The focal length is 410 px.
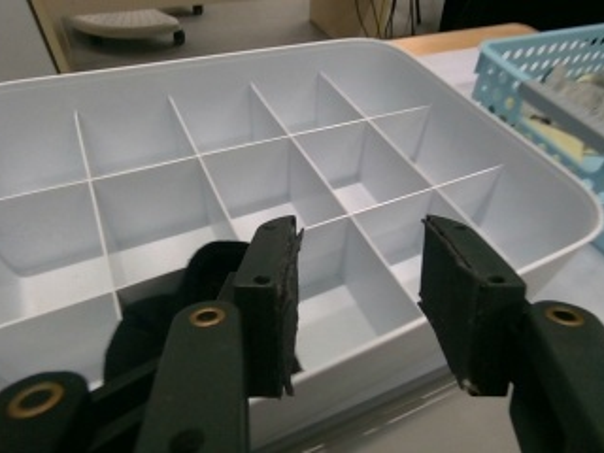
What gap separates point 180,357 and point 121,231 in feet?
0.734

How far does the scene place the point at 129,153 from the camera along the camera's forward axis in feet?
1.017

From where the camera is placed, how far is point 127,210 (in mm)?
253

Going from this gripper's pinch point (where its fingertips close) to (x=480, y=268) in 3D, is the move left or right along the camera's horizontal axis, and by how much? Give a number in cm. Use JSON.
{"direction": "right", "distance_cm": 1.9}

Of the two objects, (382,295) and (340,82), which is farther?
(340,82)

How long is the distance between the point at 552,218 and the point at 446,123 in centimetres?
10.4

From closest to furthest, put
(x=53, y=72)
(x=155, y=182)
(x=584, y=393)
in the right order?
1. (x=584, y=393)
2. (x=155, y=182)
3. (x=53, y=72)

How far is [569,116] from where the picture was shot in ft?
0.890

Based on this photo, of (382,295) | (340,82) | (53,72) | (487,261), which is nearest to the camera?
(487,261)

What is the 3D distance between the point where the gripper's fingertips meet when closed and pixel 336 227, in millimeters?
116

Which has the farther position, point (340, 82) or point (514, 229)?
point (340, 82)

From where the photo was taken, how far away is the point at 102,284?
0.249m

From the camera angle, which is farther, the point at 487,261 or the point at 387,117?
the point at 387,117

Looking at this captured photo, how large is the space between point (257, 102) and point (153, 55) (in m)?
1.631

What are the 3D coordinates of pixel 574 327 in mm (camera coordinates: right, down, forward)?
(44, 16, 63)

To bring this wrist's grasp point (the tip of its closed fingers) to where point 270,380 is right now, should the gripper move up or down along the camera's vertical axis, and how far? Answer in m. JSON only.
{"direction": "down", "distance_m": 0.027}

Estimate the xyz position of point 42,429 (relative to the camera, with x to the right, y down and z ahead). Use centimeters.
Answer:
(-3.1, 2.5, 5.1)

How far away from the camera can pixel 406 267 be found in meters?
0.271

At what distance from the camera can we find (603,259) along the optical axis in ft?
0.951

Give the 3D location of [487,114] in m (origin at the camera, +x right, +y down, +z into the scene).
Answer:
(0.124, -0.075, 0.267)

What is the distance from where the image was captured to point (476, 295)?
72 mm

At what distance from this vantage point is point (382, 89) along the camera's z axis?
0.351 meters

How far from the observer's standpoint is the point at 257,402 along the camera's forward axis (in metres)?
0.131

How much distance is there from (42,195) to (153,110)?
0.345ft

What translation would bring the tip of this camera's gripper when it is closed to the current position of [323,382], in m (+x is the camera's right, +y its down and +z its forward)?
(-0.006, 0.057, 0.045)

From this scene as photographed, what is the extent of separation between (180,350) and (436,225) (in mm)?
63
